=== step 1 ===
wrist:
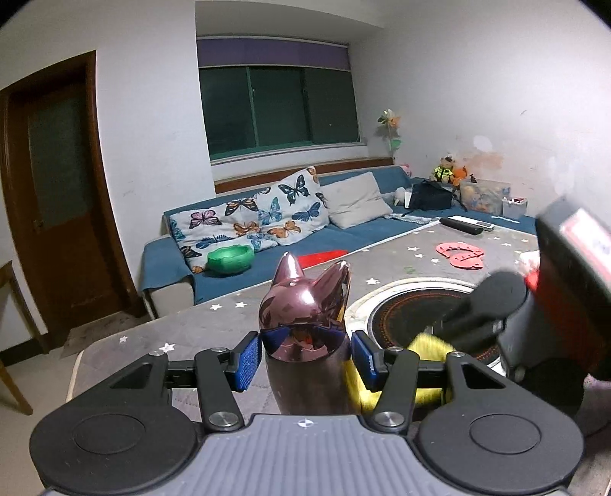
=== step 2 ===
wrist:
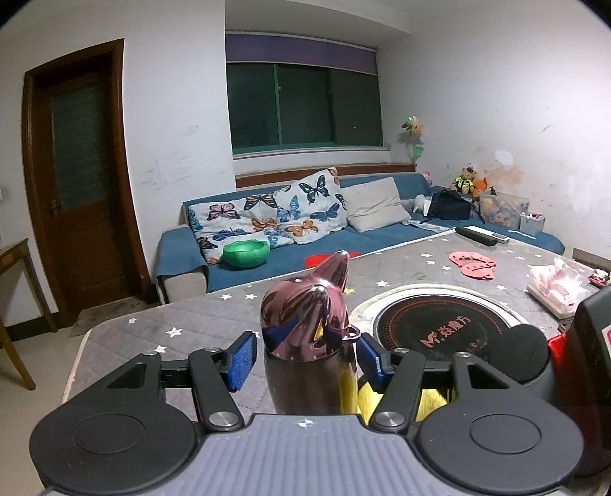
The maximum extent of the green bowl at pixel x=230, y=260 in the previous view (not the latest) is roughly 270 mm.
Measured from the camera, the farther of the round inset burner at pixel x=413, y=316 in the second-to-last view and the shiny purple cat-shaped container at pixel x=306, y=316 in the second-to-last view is the round inset burner.
